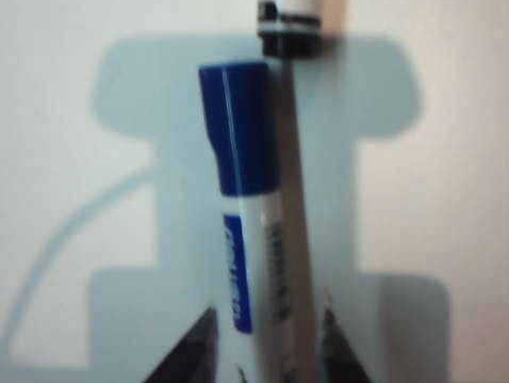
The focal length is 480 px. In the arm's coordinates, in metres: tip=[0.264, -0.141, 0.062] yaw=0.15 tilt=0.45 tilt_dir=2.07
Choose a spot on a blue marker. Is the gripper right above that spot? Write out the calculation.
Blue marker: at (247, 229)
Going straight down, the gripper lands at: (296, 276)
Error right in the picture ≈ -0.011 m
Error up in the picture ≈ 0.014 m
Picture right, in the arm's axes = (cos(yaw), sin(yaw)) = (cos(0.15), sin(0.15)) = (0.989, 0.149)
Picture up, in the arm's axes = (-sin(yaw), cos(yaw)) = (-0.149, 0.989)
Move = error right × picture right + error up × picture up = -0.011 × (0.989, 0.149) + 0.014 × (-0.149, 0.989) = (-0.013, 0.012) m
Goal = tip + move = (0.264, -0.141) + (-0.013, 0.012) = (0.251, -0.129) m
Length of the move = √((-0.013)² + 0.012²) = 0.018 m
Lined up (within 0.02 m)? 0.018 < 0.02, so yes
